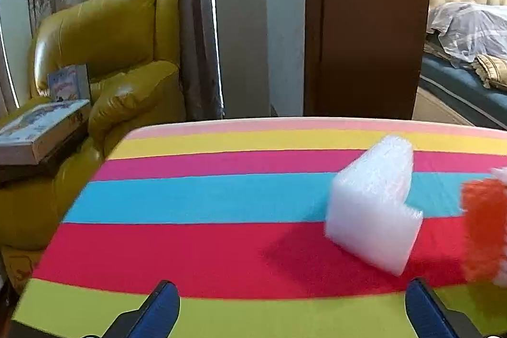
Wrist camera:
Would a gripper entering from the right border of the photo reach the white foam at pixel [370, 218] sooner than one entering from the left border? Return JSON.
=> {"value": "yes"}
If the white foam were slid sideways to the nearer side edge of the photo, which edge would it reach, left or right? Return JSON.
=> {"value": "right"}
